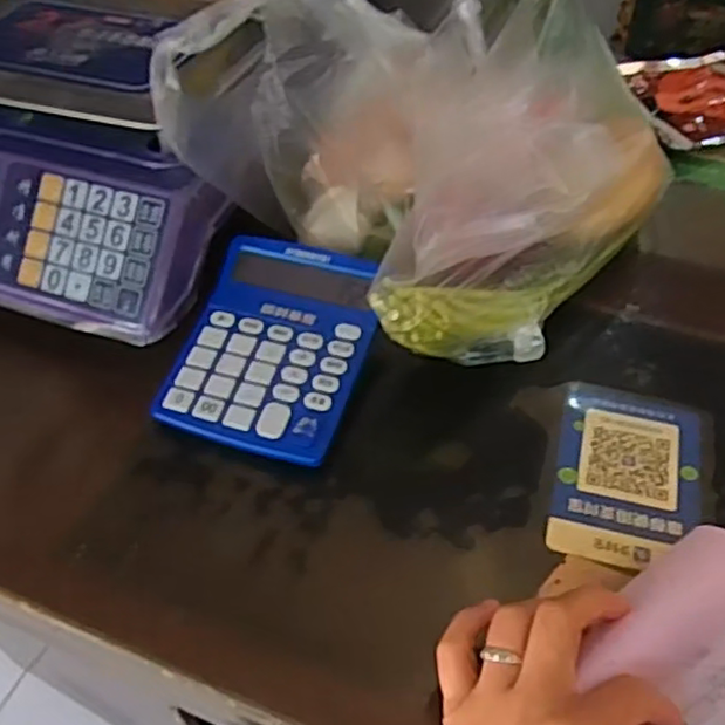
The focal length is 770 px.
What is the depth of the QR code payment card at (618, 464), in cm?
45.3
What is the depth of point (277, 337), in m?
0.480
